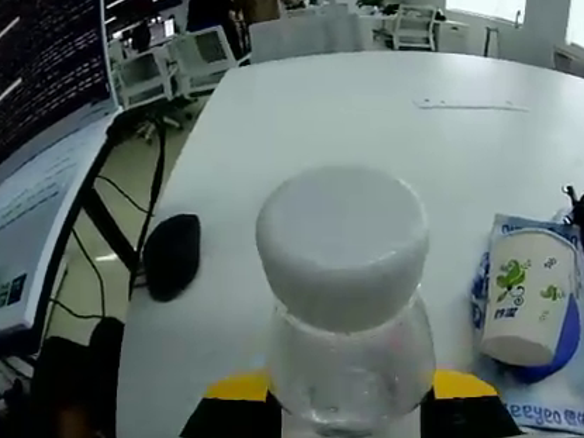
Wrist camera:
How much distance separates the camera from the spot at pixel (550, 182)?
The z-distance from the camera to the spot at pixel (550, 182) is 29.4 centimeters.

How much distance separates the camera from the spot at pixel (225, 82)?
The z-distance from the camera to the spot at pixel (225, 82) is 82.9 centimeters.

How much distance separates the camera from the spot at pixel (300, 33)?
The z-distance from the camera to the spot at pixel (300, 33) is 97.6 centimeters.

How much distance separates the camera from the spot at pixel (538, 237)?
The z-distance from the camera to the spot at pixel (538, 237) is 14.8 centimeters.

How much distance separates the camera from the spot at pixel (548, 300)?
The z-distance from the camera to the spot at pixel (548, 300) is 12.2 centimeters.

